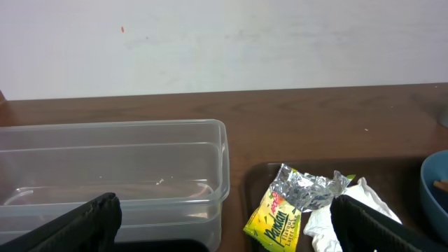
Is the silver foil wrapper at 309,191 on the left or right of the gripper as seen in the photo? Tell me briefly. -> To grasp the silver foil wrapper at 309,191, the jaws have to slide right.
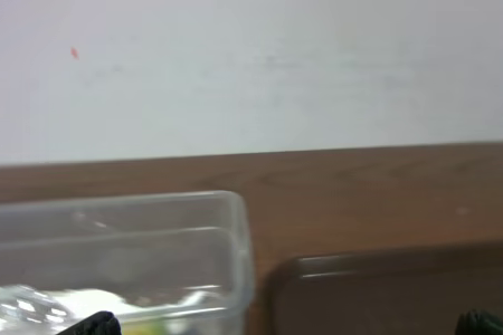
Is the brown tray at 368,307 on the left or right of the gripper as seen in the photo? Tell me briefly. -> To grasp the brown tray at 368,307, the jaws have to slide right.
